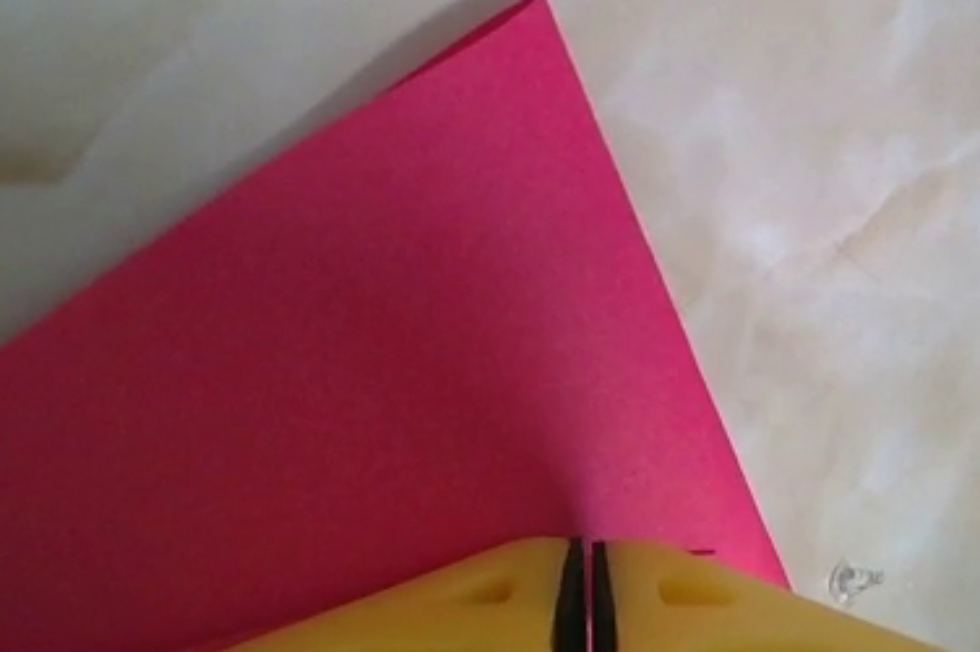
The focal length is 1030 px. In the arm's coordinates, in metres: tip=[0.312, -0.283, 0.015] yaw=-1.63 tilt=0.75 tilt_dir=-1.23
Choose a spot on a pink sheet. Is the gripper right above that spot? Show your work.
Pink sheet: pixel (332, 361)
Going straight down, the gripper lands at: (567, 575)
Gap right in the image ≈ -0.024 m
Gap up in the image ≈ 0.027 m
Image right, in the arm's axes = (cos(yaw), sin(yaw)) = (cos(-1.63), sin(-1.63)) = (-0.059, -0.998)
Image up, in the arm's axes = (-sin(yaw), cos(yaw)) = (0.998, -0.059)
Move = gap right × image right + gap up × image up = -0.024 × (-0.059, -0.998) + 0.027 × (0.998, -0.059) = (0.028, 0.022) m
New position = tip + move = (0.312, -0.283) + (0.028, 0.022) = (0.340, -0.261) m
Distance to move = √(0.028² + 0.022²) = 0.036 m
Lined up (within 0.02 m)? 0.036 ≥ 0.02, so no
